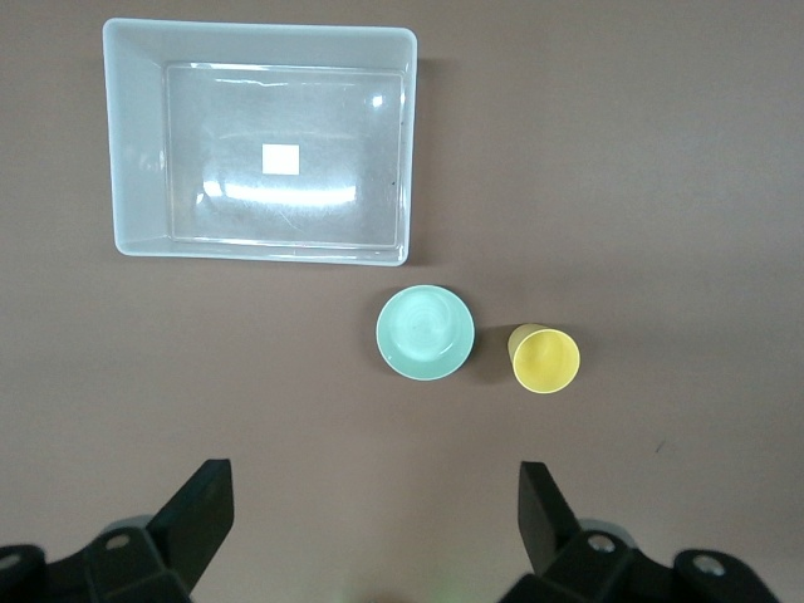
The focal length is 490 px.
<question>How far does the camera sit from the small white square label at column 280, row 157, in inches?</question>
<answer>23.7</answer>
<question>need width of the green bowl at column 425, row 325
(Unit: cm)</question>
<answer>12.4</answer>
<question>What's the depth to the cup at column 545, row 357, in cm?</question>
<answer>60.7</answer>
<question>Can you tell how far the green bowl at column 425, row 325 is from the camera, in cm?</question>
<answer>63.8</answer>
